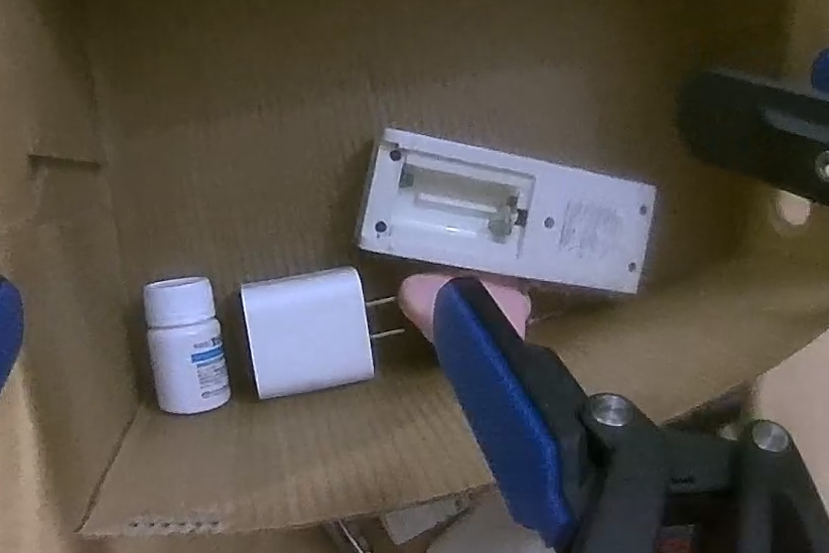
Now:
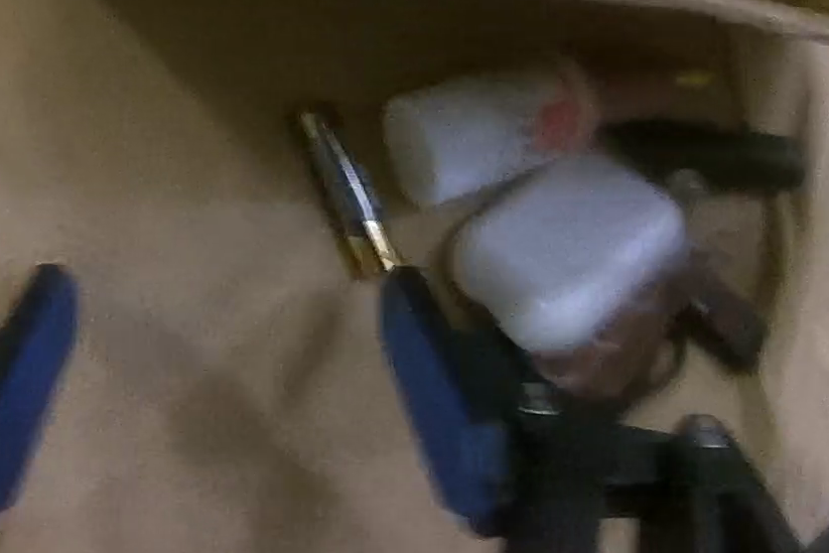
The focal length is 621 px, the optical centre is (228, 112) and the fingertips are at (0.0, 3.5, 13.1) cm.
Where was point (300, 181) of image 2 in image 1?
[317, 539]
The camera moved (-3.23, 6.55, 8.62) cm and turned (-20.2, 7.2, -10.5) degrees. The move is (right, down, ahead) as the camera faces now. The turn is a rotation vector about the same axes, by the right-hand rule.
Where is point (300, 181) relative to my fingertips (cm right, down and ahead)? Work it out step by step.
Match in image 1: (317, 539)
Lens distortion: large, but it mostly cancels out here
Corrected for the turn = (317, 539) rotated by (20.2, -7.2, 10.5) degrees = (182, 271)
Disparity in x = 182 - 300 = -118 px
Pixels from centre = 182 - 228 = -46 px
Depth = (focal length · move right - pixels from centre · move ahead) / disparity = (621 · (-3.23) - (-46) · 8.62) / (-118) = (-2005.83 - (-396.52)) / (-118) = -1609.31 / (-118) = 13.6 cm
Right of the camera = (x - centre x) · depth / focal length = (300 - 228) · 13.6 / 621 = 1.6 cm
Down from the camera = (y - centre y) · depth / focal length = (181 - 112) · 13.6 / 621 = 1.5 cm
Offset = (right, down, depth) - fingertips = (1.6, 1.5, 13.6) - (0.0, 3.5, 13.1) = (1.6, -2.0, 0.5) cm
Between the fingers? maybe
